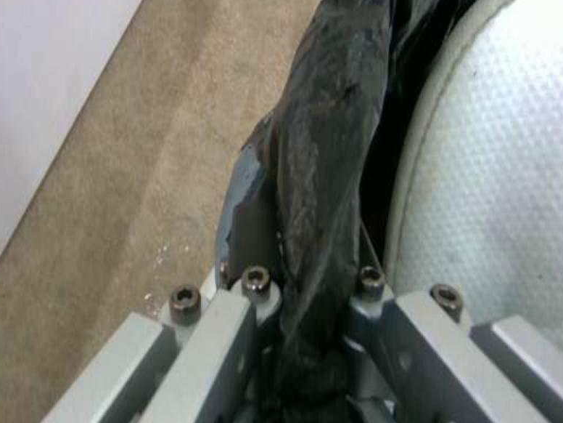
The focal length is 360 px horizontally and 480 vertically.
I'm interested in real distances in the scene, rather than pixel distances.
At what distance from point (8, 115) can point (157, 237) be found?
0.228 metres

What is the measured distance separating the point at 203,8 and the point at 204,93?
177 millimetres

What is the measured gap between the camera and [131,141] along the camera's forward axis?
1.897ft

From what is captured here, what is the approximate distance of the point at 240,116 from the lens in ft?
2.189

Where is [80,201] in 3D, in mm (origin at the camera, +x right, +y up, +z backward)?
(-305, 11, -520)

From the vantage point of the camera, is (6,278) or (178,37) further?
(178,37)

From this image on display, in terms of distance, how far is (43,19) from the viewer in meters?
0.414

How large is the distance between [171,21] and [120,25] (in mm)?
118

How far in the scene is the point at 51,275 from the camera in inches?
18.82

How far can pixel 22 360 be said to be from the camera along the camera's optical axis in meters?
0.440

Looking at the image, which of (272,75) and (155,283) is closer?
(155,283)

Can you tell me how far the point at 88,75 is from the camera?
553mm

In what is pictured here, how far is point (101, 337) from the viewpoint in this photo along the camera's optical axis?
0.472m

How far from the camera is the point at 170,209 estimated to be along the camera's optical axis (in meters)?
0.568

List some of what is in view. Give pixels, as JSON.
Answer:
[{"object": "bag", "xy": [315, 226]}]

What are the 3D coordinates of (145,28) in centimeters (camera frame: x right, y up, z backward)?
(-26.6, 26.7, -67.1)

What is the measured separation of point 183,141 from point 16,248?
0.276m
